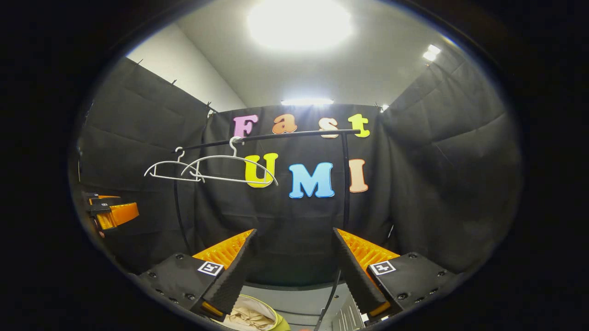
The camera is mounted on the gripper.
Guess how far the spot at pixel 366,228 is from the lens. Say it as you would aloud.
Answer:
Ninety-four centimetres.
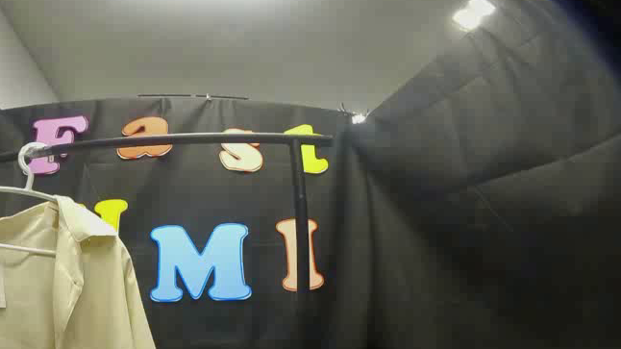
Guess how far the shirt seen at 6,326 is from the lens. Say it as you would aloud.
Answer:
Twenty-one centimetres.
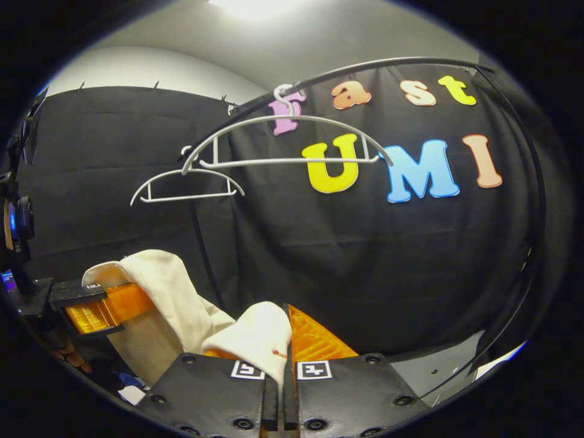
Guess how far the spot at pixel 199,110 is from the lens. Say it as you would aloud.
Answer:
One hundred centimetres.
